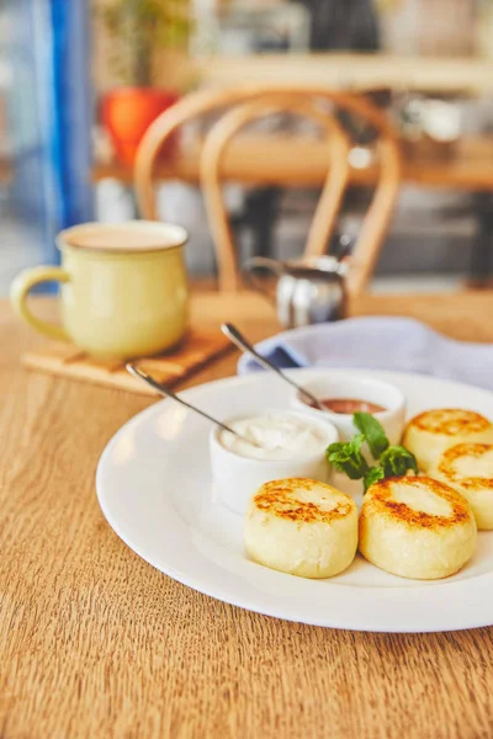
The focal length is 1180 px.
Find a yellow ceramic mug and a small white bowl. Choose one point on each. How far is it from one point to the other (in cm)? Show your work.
Yellow ceramic mug: pixel (115, 288), depth ≈ 79.4 cm
Small white bowl: pixel (264, 471), depth ≈ 62.0 cm
Gap across the image ≈ 14.5 cm
Depth gap = 79.4 - 62.0 = 17.4 cm
Distance = sqrt(gap across the image^2 + depth gap^2) = sqrt(14.5^2 + 17.4^2) = 22.6 cm
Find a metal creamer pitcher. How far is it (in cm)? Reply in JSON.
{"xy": [303, 288], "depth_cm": 89.2}
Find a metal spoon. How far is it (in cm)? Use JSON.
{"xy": [183, 402], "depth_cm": 66.2}
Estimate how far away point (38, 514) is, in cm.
64.2
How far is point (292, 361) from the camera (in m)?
0.812
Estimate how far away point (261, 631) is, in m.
0.552
